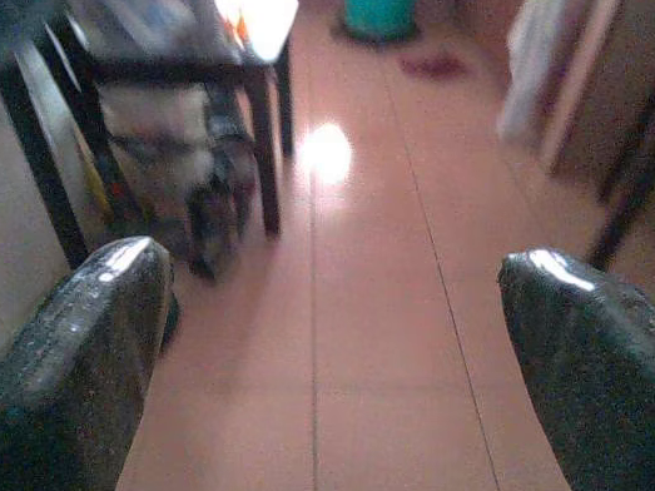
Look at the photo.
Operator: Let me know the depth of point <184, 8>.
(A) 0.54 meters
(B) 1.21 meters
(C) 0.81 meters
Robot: C
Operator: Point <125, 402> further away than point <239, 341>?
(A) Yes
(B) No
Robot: B
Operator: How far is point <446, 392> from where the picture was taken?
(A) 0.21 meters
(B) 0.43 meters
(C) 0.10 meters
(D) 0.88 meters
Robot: D
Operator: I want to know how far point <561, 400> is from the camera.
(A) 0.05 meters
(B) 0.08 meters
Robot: B
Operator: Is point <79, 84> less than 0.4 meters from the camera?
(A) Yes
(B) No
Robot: B
